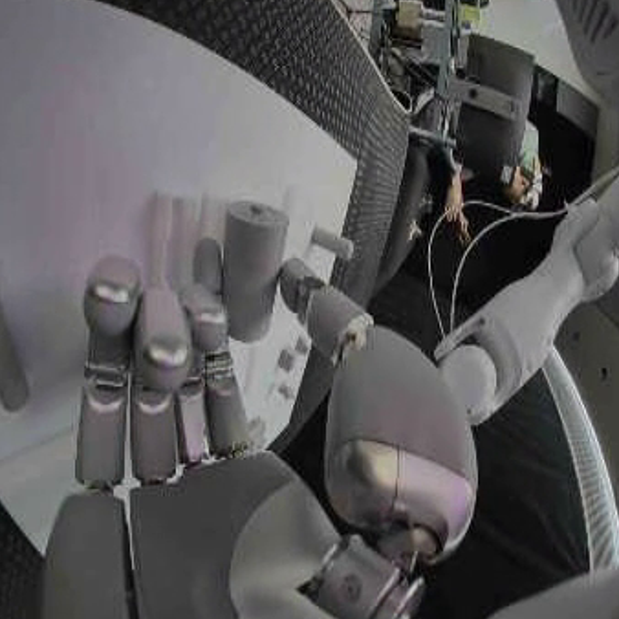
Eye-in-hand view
How far away from the viewer does pixel (x=178, y=112) sit?
roughly 98 millimetres

How far away from the viewer does pixel (x=88, y=121) sit?
roughly 62 millimetres

How far away from the viewer does pixel (x=365, y=270) sit?
roughly 584 millimetres

